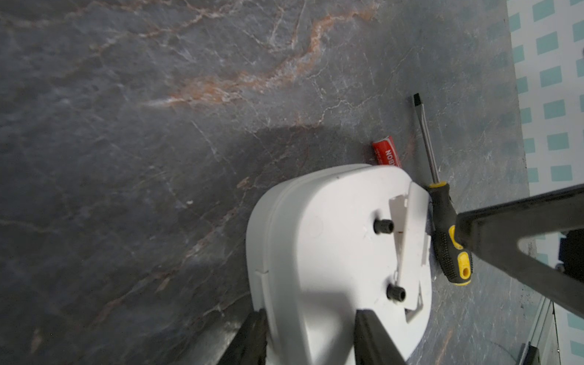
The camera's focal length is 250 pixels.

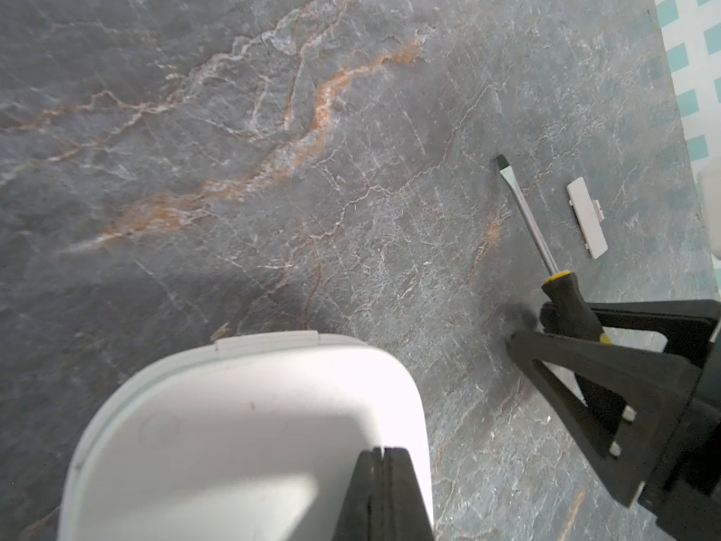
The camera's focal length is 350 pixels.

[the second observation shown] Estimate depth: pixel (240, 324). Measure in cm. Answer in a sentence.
Judging by eye, pixel (240, 324) is 12.3 centimetres from the camera.
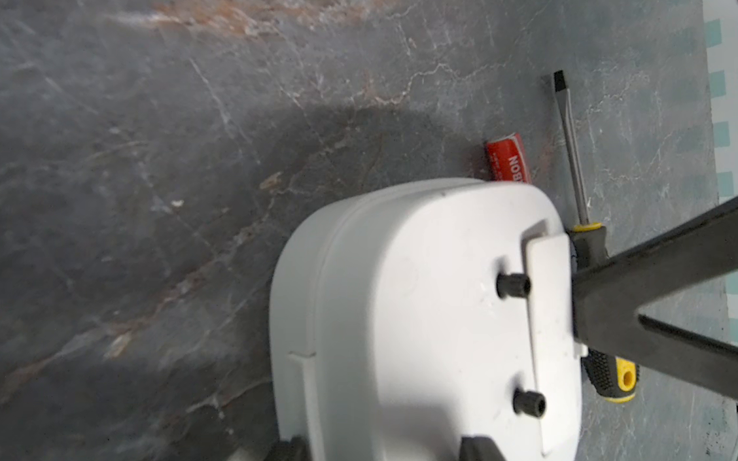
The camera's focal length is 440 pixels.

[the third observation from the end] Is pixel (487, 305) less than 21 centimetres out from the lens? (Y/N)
N.
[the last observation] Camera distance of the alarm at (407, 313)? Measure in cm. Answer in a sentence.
Relative to the camera, the alarm at (407, 313) sits at a depth of 9.1 centimetres.
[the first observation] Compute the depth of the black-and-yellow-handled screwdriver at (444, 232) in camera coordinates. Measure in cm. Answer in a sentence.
The black-and-yellow-handled screwdriver at (444, 232) has a depth from the camera of 19.9 centimetres.
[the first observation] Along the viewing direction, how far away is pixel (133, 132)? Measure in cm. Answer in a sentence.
Measured from the camera, pixel (133, 132) is 9.2 centimetres away.
